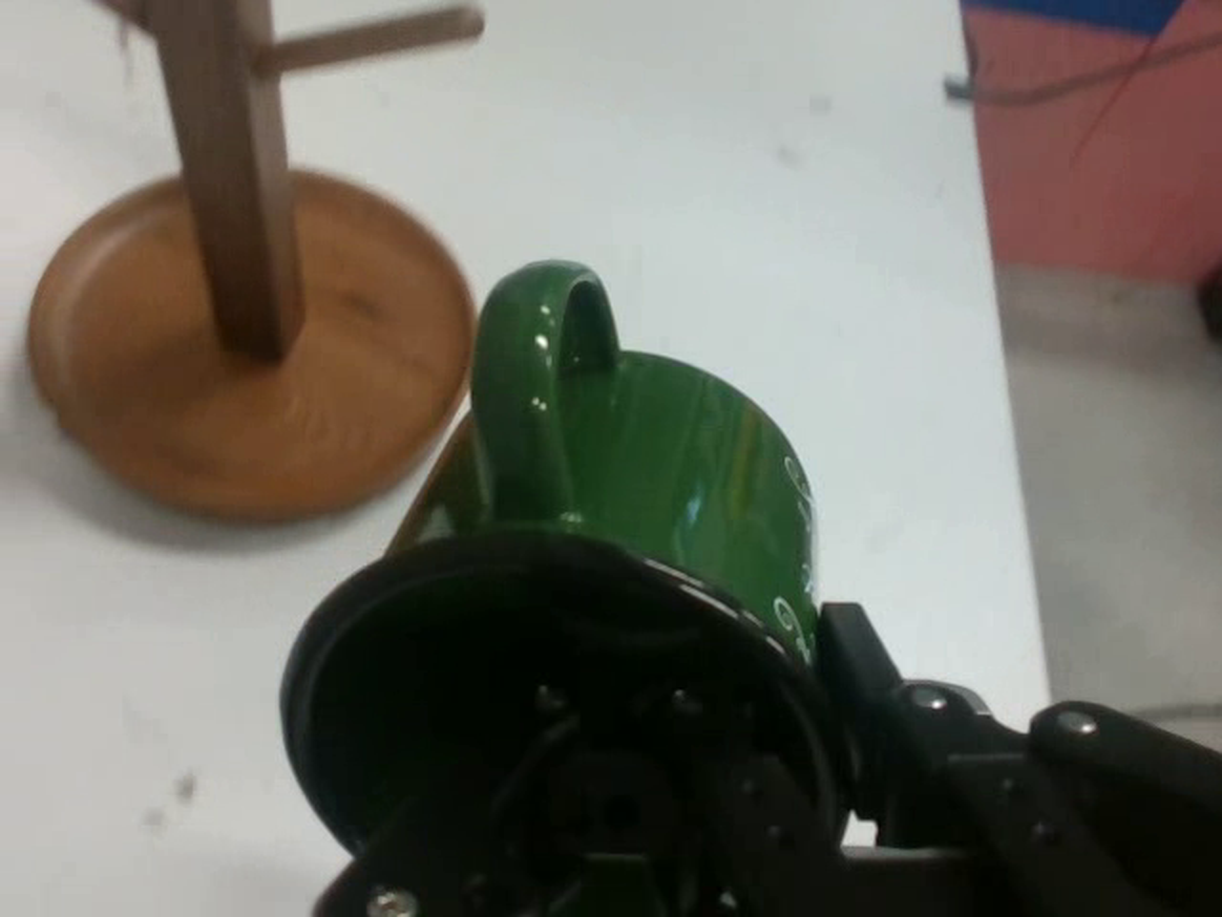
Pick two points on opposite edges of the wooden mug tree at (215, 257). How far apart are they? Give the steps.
Real size: about 14.0 cm
Edges: (58, 253), (455, 265)
Size in the image = sqrt((455 - 58)^2 + (265 - 253)^2) = 397 px
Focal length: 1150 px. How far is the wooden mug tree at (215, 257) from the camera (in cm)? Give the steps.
Depth = focal length * real size / size in the image = 1150 * 14.0 / 397 = 40.6 cm
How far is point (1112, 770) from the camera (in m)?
0.128
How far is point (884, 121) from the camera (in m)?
0.553
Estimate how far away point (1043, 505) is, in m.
1.351
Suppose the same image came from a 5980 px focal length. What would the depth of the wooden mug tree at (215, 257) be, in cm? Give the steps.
Depth = focal length * real size / size in the image = 5980 * 14.0 / 397 = 210.9 cm
